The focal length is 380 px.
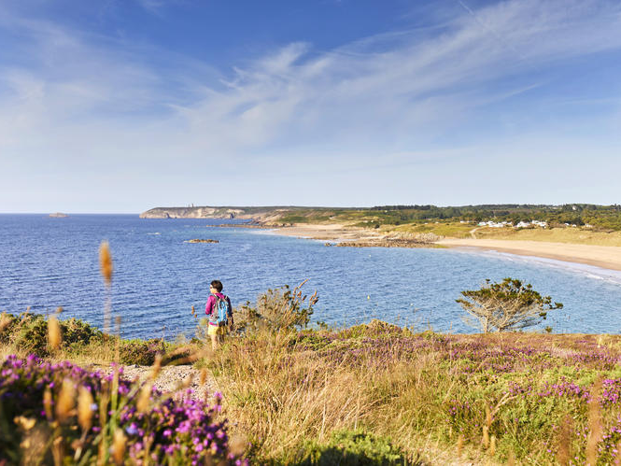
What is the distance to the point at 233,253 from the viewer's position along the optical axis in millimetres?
72313

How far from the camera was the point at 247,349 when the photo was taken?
622 cm

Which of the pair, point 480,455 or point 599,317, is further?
point 599,317

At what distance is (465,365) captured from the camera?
6.86m

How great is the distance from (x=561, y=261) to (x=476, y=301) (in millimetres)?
48792

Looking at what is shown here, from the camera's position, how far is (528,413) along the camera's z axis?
515 centimetres

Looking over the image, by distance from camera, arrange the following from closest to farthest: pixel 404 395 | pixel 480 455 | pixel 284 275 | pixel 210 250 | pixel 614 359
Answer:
pixel 480 455, pixel 404 395, pixel 614 359, pixel 284 275, pixel 210 250

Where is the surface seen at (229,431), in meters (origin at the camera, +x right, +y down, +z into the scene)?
(-0.89, 2.17, 4.07)

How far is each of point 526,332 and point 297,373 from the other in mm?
17571

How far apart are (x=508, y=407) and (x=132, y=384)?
484 centimetres

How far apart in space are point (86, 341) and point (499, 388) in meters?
11.9

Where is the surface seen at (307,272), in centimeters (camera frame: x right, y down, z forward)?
(-42, 529, 5025)

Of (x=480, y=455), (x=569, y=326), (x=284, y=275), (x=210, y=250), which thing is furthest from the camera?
(x=210, y=250)

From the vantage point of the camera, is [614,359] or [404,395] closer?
[404,395]

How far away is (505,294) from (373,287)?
20893 millimetres

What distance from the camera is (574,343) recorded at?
13009mm

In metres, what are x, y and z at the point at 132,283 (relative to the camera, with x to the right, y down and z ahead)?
(-19.57, 5.56, 40.76)

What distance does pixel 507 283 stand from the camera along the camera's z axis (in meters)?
18.9

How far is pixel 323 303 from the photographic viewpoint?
103ft

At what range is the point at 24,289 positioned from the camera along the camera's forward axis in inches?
1400

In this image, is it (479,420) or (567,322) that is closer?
(479,420)

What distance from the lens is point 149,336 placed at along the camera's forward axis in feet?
70.5

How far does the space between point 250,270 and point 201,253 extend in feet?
82.2
